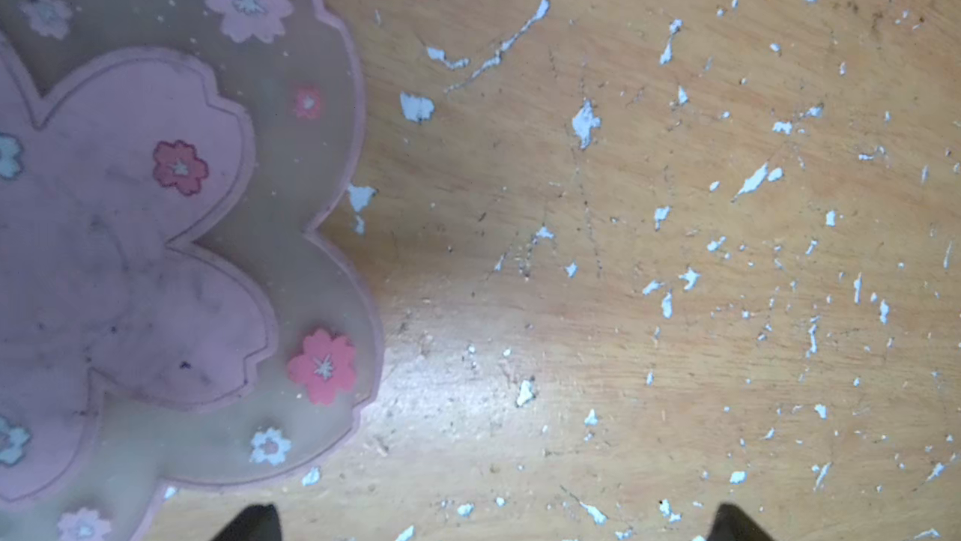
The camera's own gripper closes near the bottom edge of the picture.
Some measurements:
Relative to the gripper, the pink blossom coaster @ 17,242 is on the left.
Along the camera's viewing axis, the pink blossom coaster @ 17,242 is 0.103 m out.
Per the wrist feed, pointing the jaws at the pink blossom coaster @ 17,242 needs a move up.
